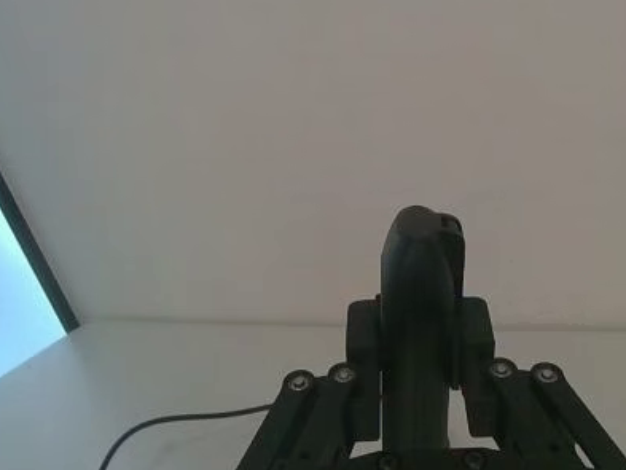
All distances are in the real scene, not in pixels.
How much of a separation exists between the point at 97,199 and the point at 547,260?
24.01 inches

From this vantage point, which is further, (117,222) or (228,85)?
(117,222)

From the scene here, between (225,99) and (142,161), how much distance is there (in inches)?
7.09

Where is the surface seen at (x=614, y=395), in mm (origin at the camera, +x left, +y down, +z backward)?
(-221, 119, -442)

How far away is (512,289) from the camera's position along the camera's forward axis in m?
0.584

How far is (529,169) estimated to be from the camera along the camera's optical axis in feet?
1.685

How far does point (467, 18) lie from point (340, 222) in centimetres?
26.1

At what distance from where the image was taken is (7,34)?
2.683ft

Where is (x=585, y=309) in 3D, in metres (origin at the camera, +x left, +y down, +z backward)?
(-0.249, 0.069, -0.550)

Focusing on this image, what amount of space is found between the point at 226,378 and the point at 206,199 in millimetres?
211

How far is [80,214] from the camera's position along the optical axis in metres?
0.931

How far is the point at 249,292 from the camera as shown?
31.87 inches

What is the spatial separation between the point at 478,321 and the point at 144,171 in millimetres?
702

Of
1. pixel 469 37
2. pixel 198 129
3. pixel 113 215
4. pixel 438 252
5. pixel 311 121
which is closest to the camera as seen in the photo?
pixel 438 252

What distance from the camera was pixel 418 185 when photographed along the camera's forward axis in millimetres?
587

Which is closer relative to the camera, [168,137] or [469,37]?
[469,37]

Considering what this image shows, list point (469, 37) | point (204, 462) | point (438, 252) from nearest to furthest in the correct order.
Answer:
point (438, 252) → point (469, 37) → point (204, 462)

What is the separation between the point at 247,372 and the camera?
2.269 ft

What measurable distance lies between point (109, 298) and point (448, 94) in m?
0.676

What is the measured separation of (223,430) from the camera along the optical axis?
590 millimetres

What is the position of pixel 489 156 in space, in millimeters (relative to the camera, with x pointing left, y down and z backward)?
(-154, -68, -529)

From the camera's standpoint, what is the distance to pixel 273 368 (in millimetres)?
680

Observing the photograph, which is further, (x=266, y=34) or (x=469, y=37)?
(x=266, y=34)
